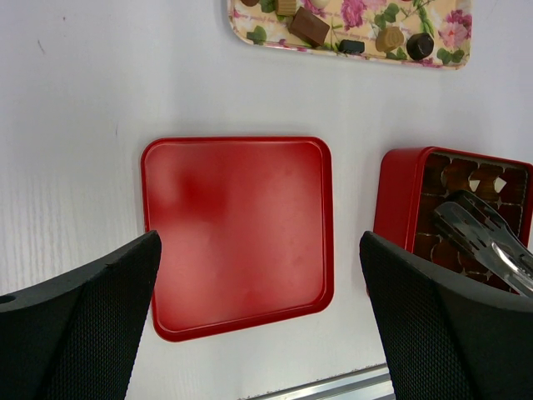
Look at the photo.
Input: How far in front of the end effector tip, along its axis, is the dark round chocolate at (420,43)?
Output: roughly 281 mm
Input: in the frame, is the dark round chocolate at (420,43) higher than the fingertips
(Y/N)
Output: Y
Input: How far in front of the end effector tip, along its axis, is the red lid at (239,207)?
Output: roughly 117 mm
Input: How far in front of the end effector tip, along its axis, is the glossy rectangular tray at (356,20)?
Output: roughly 283 mm
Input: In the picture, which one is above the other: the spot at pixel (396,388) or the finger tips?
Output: the finger tips
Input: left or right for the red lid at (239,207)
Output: left
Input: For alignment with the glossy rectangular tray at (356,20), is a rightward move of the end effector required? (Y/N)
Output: Y
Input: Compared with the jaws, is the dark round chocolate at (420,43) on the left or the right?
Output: right
